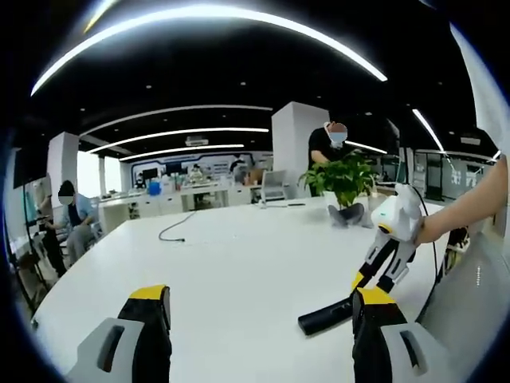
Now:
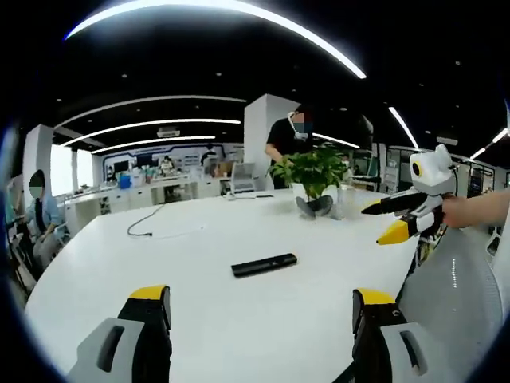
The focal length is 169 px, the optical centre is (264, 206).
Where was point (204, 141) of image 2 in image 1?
[233, 150]
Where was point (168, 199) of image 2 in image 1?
[198, 206]
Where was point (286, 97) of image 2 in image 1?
[312, 104]
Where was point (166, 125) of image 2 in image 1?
[194, 134]
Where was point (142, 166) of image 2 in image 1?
[171, 173]
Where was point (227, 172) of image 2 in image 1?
[257, 180]
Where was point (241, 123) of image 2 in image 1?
[269, 131]
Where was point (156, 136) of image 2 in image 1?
[184, 144]
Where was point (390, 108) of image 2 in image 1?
[413, 110]
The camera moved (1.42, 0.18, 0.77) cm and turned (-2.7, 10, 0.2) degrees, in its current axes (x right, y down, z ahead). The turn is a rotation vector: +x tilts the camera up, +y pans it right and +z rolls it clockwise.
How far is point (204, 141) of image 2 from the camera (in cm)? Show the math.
Same point in image 1: (233, 150)
Lens distortion: too large to triangulate
Depth ≈ 521.5 cm
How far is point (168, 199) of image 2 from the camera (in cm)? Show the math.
Same point in image 1: (198, 206)
Lens distortion: too large to triangulate
Depth ≈ 438.0 cm
